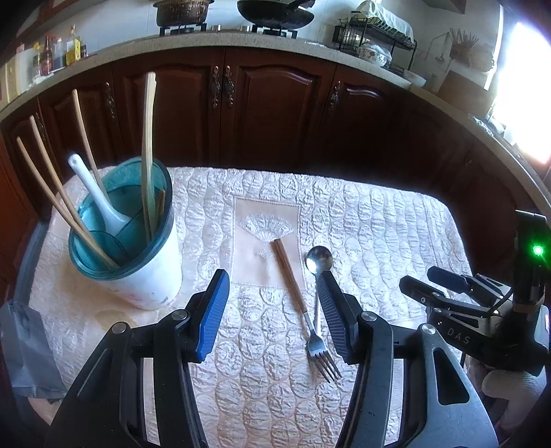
Please report the distance between the lens and the surface at (x=184, y=130). Report lengths in cm.
Answer:
68.0
How far from the camera would you say the surface at (x=432, y=289) is in cm?
Answer:
14.2
closest to cam between the surface at (x=274, y=357) and the surface at (x=282, y=128)?
Answer:
surface at (x=274, y=357)
